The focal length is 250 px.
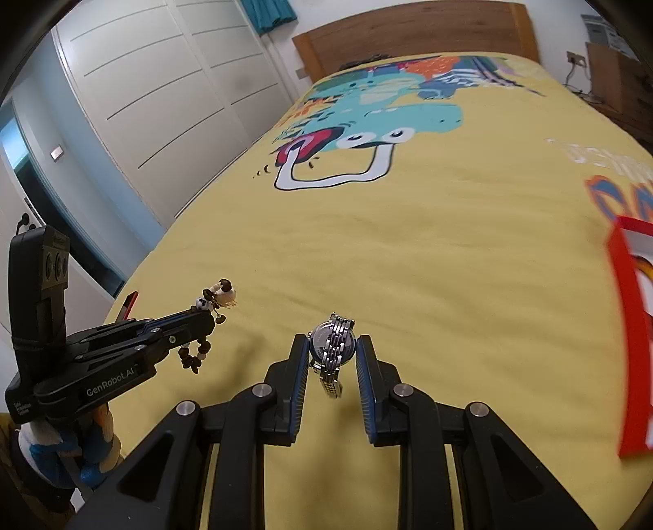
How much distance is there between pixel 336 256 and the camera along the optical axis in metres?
0.265

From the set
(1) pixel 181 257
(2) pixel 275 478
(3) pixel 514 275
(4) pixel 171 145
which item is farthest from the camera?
(4) pixel 171 145

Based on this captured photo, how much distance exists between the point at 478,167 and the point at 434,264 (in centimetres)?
17.4

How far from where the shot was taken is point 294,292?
0.257 m

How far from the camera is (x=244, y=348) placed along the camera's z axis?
0.780 feet

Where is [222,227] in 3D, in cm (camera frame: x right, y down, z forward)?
(-20.8, -9.7, 44.1)

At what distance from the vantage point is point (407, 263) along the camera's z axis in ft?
0.732

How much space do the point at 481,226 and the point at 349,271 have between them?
13.9 centimetres

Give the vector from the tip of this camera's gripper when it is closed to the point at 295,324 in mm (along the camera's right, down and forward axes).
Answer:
(-36, 7, 102)

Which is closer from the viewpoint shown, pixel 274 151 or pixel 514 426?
pixel 514 426

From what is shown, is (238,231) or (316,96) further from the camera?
(316,96)

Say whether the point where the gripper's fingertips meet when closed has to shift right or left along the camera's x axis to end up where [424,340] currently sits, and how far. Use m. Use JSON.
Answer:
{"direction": "right", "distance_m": 0.068}

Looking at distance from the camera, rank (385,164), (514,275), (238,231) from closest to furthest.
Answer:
(514,275), (385,164), (238,231)

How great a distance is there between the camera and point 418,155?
328mm

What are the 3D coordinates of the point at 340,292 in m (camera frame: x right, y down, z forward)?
(0.008, 0.014, 0.234)

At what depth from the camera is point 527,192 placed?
0.207 metres

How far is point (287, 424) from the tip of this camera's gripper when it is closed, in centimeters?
6.3

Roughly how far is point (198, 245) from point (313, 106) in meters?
0.832

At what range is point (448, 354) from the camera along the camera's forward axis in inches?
6.31

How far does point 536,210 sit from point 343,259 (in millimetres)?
216

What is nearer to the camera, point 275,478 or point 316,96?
point 275,478

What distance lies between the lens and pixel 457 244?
0.210 m

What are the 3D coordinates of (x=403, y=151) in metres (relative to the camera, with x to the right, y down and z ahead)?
(0.112, -0.199, 0.351)

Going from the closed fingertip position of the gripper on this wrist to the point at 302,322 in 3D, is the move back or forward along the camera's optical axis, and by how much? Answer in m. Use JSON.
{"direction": "forward", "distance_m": 0.101}

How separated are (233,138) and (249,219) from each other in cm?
113.1

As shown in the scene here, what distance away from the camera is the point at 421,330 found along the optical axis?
0.593ft

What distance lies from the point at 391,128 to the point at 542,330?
46.2cm
